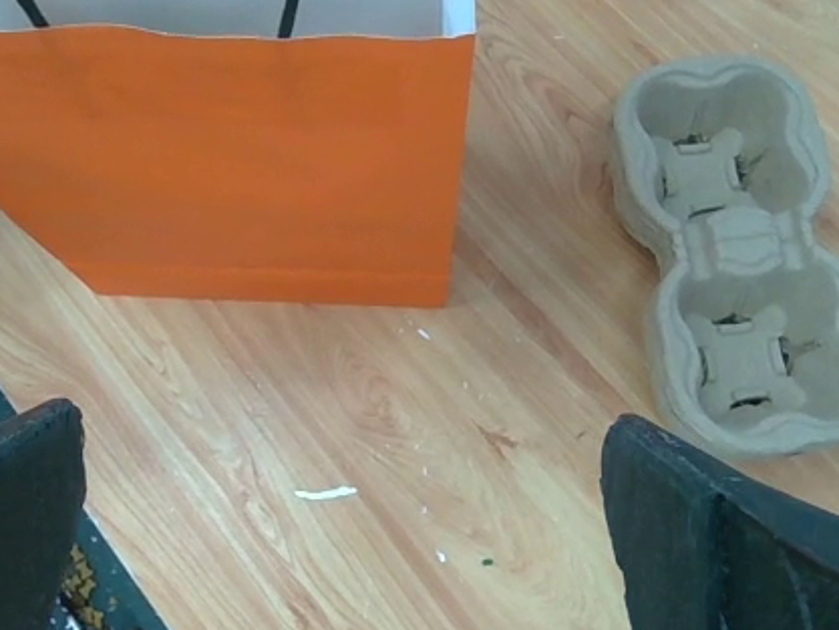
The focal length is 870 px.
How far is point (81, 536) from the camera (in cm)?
49.7
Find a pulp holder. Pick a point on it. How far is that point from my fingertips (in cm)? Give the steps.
Where the fingertips would meet: pixel (341, 421), depth ≈ 14.9 cm
Pulp holder: pixel (759, 333), depth ≈ 46.4 cm
Ahead = object depth - fingertip depth = 46.4 - 14.9 = 31.5 cm
Right of the fingertips ≈ 21.3 cm
Down from the fingertips ≈ -0.9 cm
Distance = √(ahead² + right² + down²) = √(31.5² + 21.3² + (-0.9)²) = 38.0 cm
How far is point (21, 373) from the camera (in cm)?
50.9
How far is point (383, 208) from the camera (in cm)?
37.1
